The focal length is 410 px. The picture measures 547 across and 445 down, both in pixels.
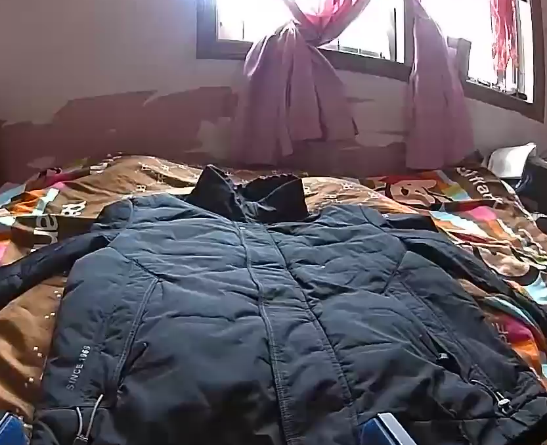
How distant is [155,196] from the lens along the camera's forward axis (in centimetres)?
75.1

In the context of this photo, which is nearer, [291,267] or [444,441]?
[444,441]

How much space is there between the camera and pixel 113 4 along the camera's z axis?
1.347 m

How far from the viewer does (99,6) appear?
133.7 cm

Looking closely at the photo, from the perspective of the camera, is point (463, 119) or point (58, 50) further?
point (463, 119)

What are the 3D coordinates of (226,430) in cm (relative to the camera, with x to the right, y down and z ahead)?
(-3.2, 15.8, 27.9)

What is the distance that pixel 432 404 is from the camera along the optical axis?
29.6 cm

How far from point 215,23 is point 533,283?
4.484 feet

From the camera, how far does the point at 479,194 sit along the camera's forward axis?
4.692ft

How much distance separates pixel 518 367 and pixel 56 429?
463 millimetres

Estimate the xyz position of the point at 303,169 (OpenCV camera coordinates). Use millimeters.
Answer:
(120, -208, 1595)

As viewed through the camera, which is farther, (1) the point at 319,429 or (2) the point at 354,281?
(2) the point at 354,281

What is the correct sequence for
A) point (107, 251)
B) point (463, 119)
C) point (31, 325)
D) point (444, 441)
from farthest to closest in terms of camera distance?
point (463, 119)
point (107, 251)
point (31, 325)
point (444, 441)

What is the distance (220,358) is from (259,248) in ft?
1.029

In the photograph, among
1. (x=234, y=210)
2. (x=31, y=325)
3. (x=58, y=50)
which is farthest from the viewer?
(x=58, y=50)

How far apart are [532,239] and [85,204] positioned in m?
1.373

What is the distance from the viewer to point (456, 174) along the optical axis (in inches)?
62.11

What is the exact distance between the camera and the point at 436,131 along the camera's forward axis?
63.80 inches

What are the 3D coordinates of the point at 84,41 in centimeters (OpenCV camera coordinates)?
(-68.7, -74.7, 136.2)

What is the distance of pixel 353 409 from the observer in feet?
0.952

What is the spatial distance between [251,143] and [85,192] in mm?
675

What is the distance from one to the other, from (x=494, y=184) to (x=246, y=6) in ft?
3.879

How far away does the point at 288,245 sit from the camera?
2.157 feet
